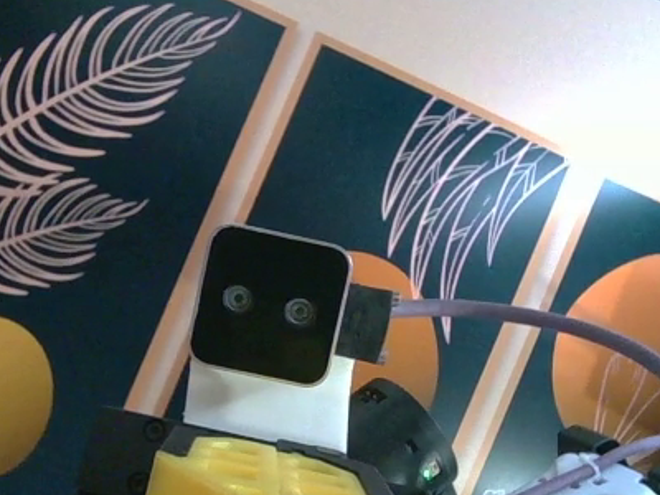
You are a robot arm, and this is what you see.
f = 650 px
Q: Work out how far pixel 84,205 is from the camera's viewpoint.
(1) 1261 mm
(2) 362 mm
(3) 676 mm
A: (3) 676 mm
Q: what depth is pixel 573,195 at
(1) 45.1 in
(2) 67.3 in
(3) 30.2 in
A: (3) 30.2 in
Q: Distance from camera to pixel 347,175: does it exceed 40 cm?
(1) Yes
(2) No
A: (1) Yes
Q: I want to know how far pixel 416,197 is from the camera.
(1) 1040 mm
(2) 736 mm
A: (2) 736 mm
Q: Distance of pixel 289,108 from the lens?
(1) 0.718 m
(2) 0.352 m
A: (1) 0.718 m
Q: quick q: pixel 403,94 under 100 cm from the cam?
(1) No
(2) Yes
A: (2) Yes
